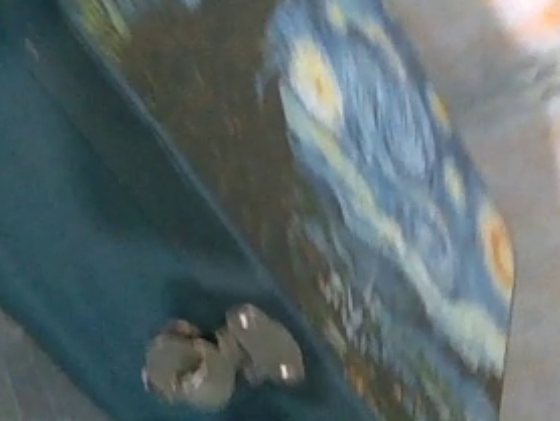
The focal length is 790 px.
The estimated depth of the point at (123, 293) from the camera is 6.7 inches.
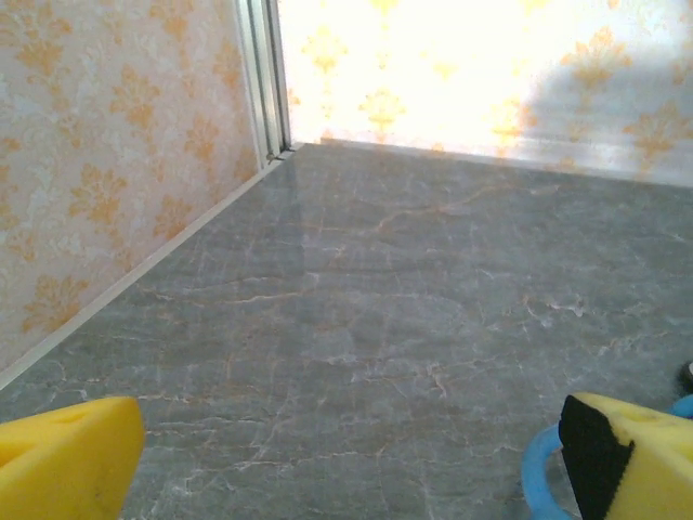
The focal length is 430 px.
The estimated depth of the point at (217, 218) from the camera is 15.0 inches.
